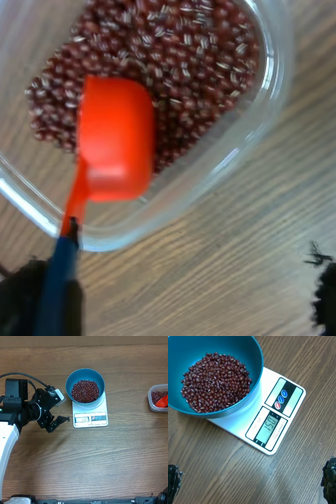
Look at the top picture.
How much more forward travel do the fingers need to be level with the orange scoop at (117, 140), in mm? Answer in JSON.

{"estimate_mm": 59}

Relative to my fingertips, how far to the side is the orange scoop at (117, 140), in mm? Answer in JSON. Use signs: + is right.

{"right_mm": -34}

